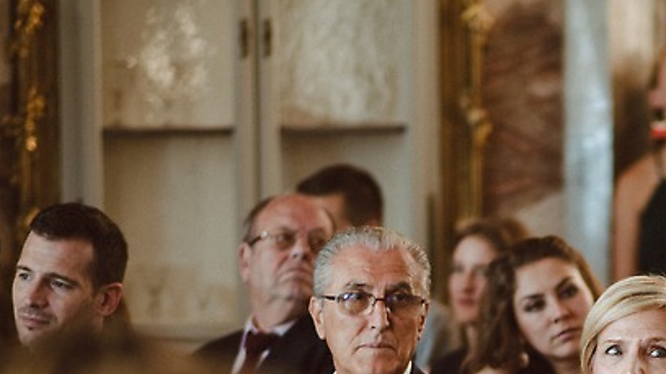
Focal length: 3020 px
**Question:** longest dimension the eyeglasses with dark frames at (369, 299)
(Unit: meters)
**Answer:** 0.16 m

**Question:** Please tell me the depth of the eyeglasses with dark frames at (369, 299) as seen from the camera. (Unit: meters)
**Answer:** 4.34 m

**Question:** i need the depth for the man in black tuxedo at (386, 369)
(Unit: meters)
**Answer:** 4.32 m

